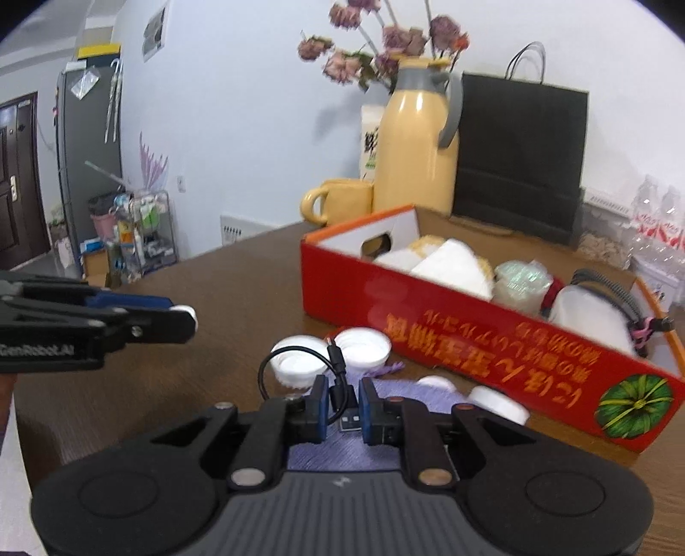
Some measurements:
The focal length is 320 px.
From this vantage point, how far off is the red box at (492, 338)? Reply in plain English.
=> From where the picture was taken, the red box at (492, 338) is about 18.8 cm away.
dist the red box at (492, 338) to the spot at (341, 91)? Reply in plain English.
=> A straight line from the red box at (492, 338) to the spot at (341, 91) would be 81.5 cm long.
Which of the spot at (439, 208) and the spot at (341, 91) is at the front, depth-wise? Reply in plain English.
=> Of the spot at (341, 91) and the spot at (439, 208), the one nearer the lens is the spot at (439, 208).
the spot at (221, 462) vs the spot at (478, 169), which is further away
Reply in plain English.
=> Of the spot at (221, 462) and the spot at (478, 169), the one farther from the camera is the spot at (478, 169).
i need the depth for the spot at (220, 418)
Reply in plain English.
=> The depth at the spot at (220, 418) is 7.9 cm.
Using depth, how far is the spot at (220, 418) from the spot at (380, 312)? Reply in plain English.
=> The actual distance between the spot at (220, 418) and the spot at (380, 312) is close to 17.1 cm.
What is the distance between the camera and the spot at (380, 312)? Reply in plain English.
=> Relative to the camera, the spot at (380, 312) sits at a depth of 23.6 cm.
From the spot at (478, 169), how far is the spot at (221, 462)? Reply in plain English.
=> The vector from the spot at (478, 169) to the spot at (221, 462) has a length of 60.9 cm.
